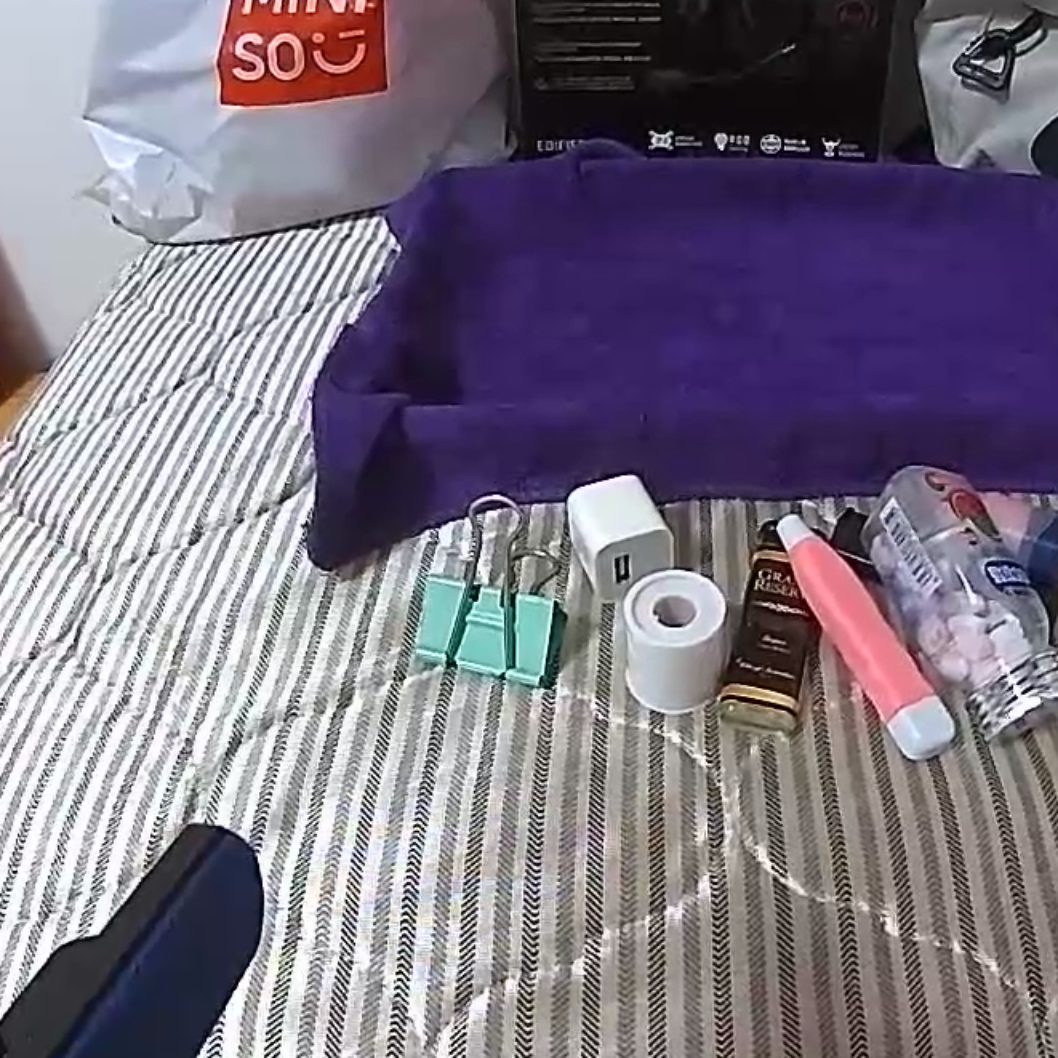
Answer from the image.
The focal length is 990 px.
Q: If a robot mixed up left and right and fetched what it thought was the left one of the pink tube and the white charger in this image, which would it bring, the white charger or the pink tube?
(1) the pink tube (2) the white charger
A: 1
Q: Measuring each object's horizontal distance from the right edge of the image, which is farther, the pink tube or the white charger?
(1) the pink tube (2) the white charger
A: 2
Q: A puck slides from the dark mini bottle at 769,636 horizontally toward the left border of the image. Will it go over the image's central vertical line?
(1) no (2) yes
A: 2
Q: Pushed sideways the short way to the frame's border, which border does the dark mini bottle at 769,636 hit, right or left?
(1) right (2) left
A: 1
